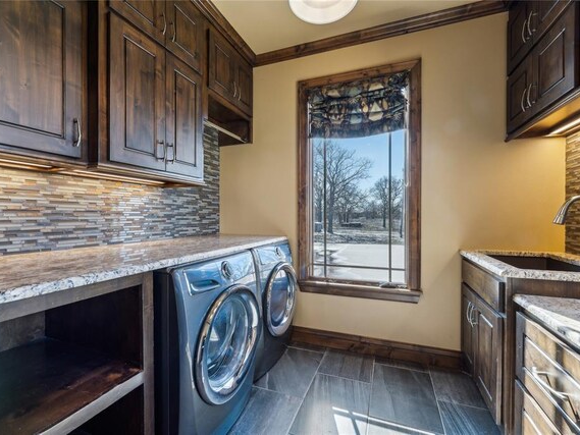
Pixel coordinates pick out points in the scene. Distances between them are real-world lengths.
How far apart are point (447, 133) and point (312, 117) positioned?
3.66ft

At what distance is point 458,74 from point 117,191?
8.52 ft

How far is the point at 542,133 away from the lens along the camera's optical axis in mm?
1873

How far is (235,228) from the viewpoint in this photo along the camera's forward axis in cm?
276

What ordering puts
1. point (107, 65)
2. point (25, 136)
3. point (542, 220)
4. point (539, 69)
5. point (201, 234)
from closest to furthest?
point (25, 136) → point (107, 65) → point (539, 69) → point (542, 220) → point (201, 234)

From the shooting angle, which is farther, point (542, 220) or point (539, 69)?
point (542, 220)

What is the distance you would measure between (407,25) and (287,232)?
1.94 meters

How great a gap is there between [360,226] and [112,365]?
197 centimetres

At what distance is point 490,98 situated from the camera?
204cm

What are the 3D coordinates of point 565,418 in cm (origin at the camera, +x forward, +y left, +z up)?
(91, -90, -66)

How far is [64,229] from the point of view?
1484mm

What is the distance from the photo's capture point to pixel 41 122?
3.66ft

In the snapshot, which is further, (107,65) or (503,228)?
(503,228)

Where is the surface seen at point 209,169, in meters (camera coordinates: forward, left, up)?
(2.67, 0.79, 0.47)

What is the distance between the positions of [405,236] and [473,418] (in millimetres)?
1220

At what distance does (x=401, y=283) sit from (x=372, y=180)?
90 centimetres

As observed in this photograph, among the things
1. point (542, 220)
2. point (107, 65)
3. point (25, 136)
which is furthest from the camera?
point (542, 220)

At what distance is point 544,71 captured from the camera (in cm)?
154

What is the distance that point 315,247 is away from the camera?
102 inches

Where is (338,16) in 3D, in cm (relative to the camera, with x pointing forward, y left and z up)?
(162, -29, 118)

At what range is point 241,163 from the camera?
2.74m

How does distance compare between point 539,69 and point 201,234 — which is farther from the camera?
point 201,234

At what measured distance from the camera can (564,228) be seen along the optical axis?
6.34 feet
